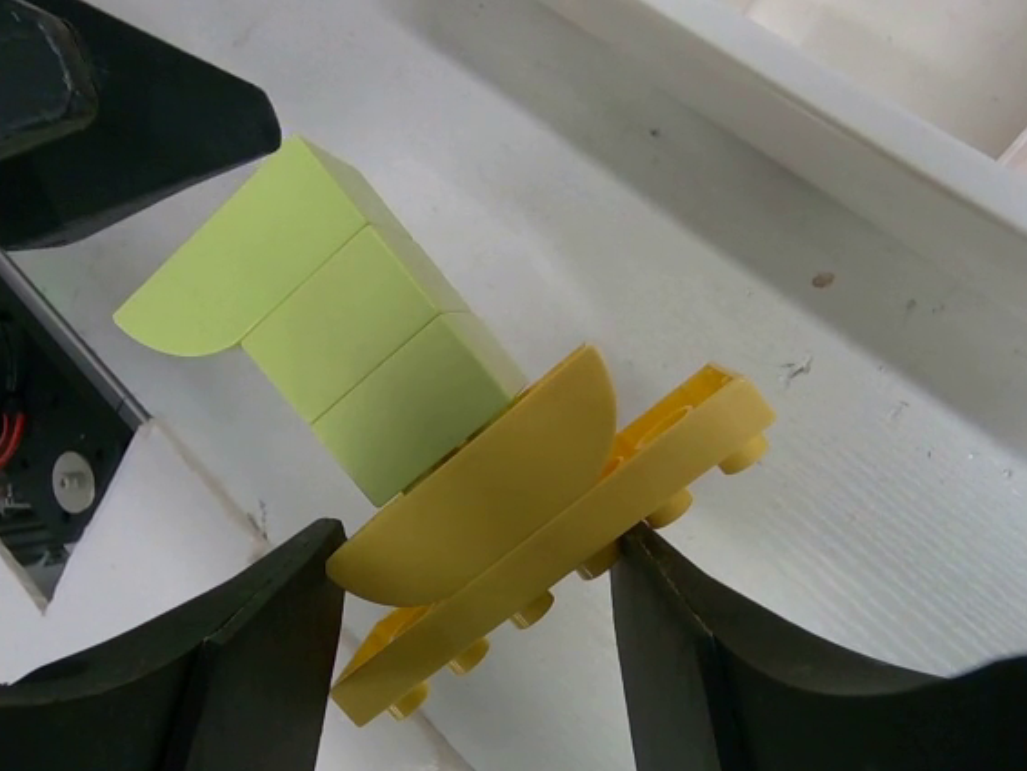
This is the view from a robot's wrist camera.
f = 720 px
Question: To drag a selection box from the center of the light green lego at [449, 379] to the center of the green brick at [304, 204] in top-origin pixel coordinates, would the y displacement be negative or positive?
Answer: negative

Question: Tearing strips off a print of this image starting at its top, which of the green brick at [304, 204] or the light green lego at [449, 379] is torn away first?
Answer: the green brick

